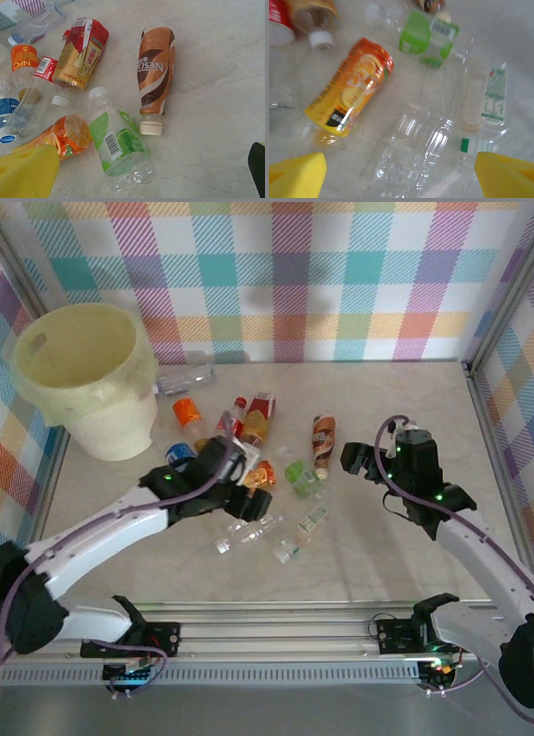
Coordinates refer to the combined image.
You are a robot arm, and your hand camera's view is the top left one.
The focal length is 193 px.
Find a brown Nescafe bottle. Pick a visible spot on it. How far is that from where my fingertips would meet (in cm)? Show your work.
Where the fingertips would meet: at (153, 153), depth ≈ 9.3 cm
Brown Nescafe bottle: at (155, 73), depth ≈ 27.6 cm
Forward = object depth - fingertip depth = 27.6 - 9.3 = 18.3 cm
Right of the fingertips ≈ 0.6 cm
Down from the fingertips ≈ -4.6 cm
Total distance = √(forward² + right² + down²) = √(18.3² + 0.6² + (-4.6)²) = 18.9 cm
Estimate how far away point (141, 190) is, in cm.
26.7
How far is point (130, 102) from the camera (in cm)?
33.6
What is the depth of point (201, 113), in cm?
27.6
